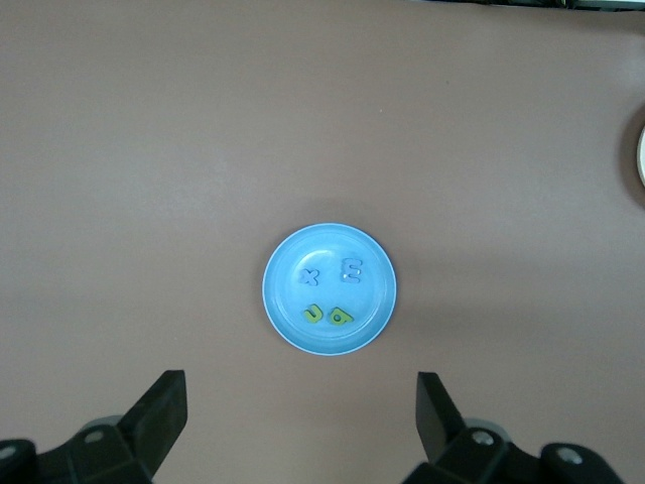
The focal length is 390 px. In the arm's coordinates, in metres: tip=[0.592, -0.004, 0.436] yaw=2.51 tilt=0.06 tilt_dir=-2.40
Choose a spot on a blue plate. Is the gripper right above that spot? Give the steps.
Blue plate: at (330, 281)
Going straight down, the gripper lands at: (316, 280)
Gap right in the image ~ 0.020 m
Gap up in the image ~ -0.004 m
Image right, in the arm's axes = (cos(yaw), sin(yaw)) = (cos(2.51), sin(2.51)) = (-0.807, 0.590)
Image up, in the arm's axes = (-sin(yaw), cos(yaw)) = (-0.590, -0.807)
Move = gap right * image right + gap up * image up = 0.020 * (-0.807, 0.590) + (-0.004) * (-0.590, -0.807) = (-0.014, 0.015) m
New position = tip + move = (0.592, -0.004) + (-0.014, 0.015) = (0.578, 0.011) m
Length of the move = sqrt((-0.014)**2 + 0.015**2) = 0.021 m
Lined up (within 0.02 m)? 0.021 >= 0.02, so no
